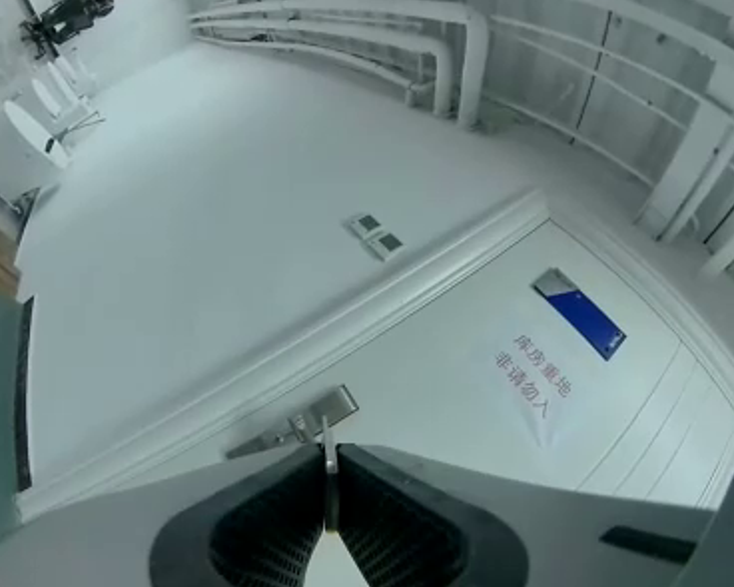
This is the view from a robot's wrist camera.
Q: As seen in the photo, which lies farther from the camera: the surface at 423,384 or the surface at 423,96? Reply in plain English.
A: The farther one is the surface at 423,96.
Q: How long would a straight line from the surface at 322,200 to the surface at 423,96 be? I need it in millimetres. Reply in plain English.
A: The distance is about 877 mm.
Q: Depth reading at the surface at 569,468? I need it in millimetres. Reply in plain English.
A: The surface at 569,468 sits about 566 mm away.
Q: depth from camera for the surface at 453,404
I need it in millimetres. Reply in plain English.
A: About 668 mm from the camera.
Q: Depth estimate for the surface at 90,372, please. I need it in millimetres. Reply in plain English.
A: It's 736 mm away.
